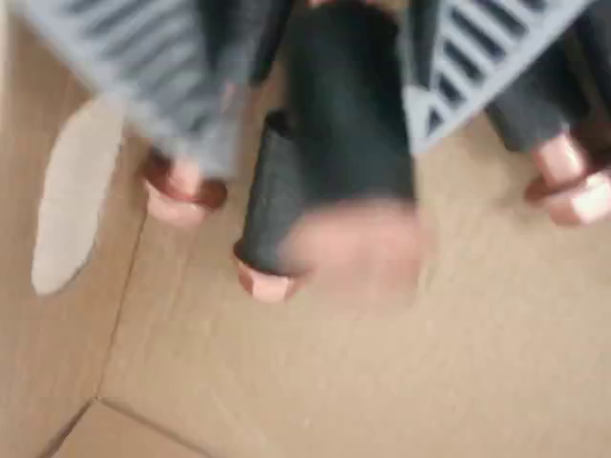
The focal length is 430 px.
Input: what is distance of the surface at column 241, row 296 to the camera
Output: about 6.2 inches
